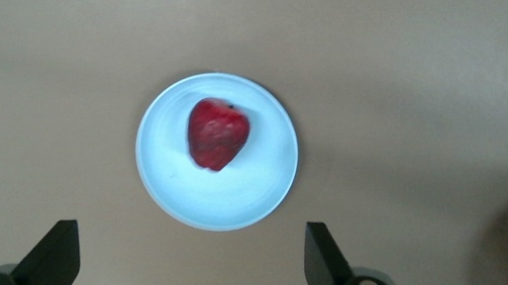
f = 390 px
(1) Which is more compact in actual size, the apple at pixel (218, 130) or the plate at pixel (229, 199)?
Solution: apple
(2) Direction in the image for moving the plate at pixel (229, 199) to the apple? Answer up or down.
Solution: up
